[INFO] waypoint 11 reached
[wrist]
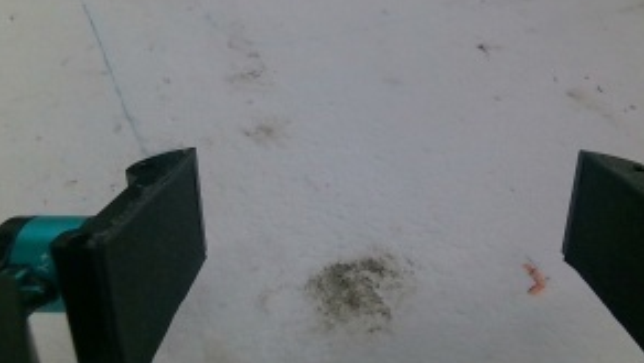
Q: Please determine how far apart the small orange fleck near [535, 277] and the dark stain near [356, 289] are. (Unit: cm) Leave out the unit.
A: 5.6
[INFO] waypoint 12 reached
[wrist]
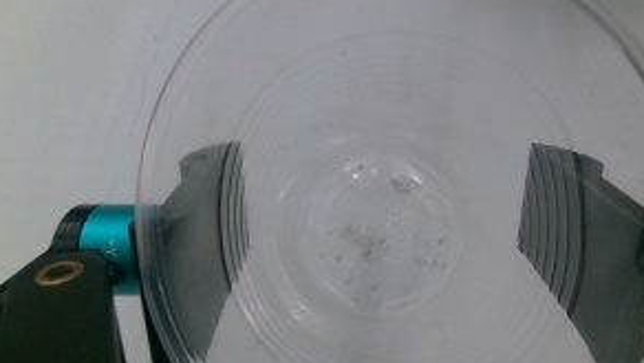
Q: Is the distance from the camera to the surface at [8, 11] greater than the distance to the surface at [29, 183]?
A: Yes.
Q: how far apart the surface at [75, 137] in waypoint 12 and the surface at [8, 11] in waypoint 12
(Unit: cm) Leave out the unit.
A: 10.5
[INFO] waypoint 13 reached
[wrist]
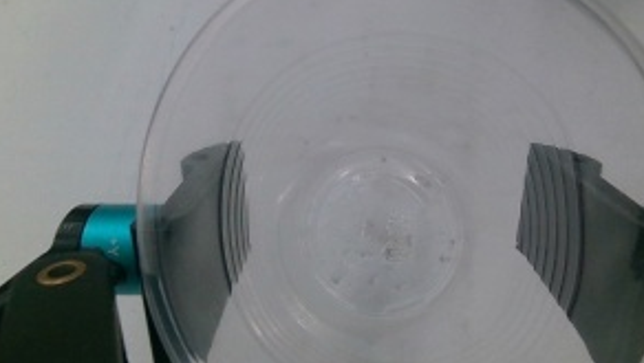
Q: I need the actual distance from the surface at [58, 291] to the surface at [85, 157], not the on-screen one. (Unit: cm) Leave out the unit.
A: 18.9
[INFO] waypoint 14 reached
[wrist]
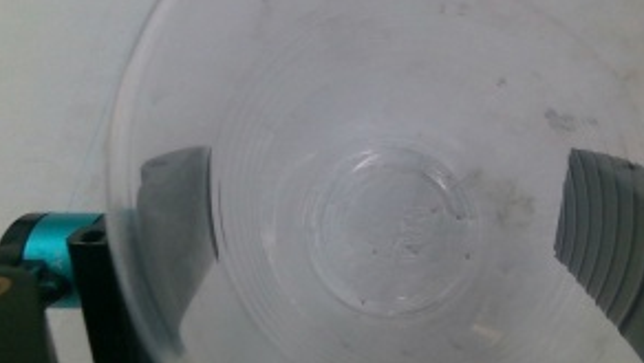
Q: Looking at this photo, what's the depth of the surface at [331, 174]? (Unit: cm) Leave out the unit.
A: 14.2
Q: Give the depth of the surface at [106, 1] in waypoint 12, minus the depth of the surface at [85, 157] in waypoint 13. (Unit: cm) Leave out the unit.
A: 4.5
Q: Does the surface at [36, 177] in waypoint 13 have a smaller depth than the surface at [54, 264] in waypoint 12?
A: No.
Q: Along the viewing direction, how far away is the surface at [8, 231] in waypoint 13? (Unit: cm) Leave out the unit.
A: 22.9
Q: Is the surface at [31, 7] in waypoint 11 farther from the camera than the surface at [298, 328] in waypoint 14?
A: Yes.
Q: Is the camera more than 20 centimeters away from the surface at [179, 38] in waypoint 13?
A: Yes.
